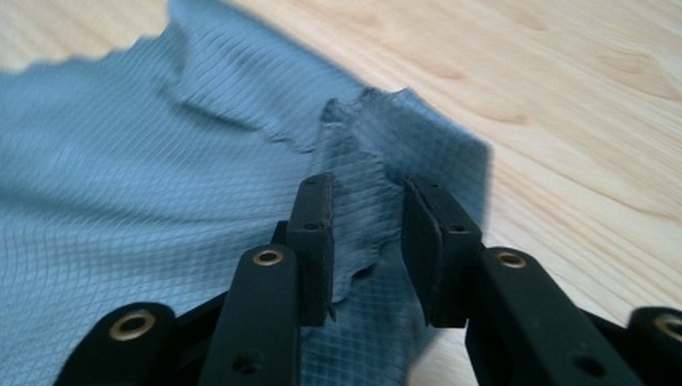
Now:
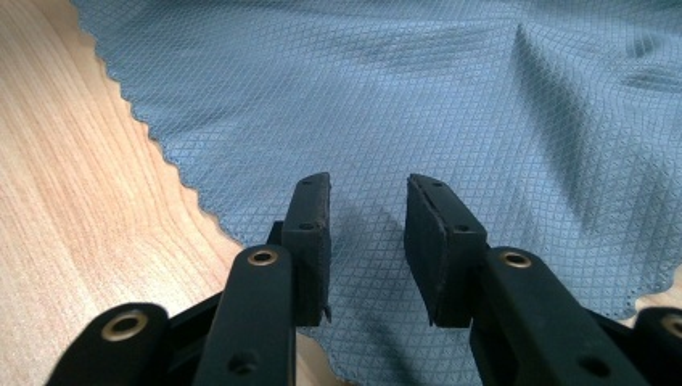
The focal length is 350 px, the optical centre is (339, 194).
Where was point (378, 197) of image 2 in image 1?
moved
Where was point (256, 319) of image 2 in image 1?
on the gripper
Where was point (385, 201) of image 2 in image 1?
moved
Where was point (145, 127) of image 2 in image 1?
out of view
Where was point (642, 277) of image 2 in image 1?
out of view
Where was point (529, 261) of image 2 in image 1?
on the gripper
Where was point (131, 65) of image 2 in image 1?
out of view
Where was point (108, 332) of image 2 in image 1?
on the gripper
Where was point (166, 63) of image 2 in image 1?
out of view
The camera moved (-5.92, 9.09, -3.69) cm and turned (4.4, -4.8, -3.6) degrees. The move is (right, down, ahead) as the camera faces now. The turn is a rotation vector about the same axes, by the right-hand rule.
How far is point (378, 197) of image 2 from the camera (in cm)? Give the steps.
Same point in image 1: it moved, so can't triangulate
Depth: about 11.7 cm
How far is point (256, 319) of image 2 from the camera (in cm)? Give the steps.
Same point in image 1: it moves with the camera, so can't triangulate
Depth: about 5.5 cm
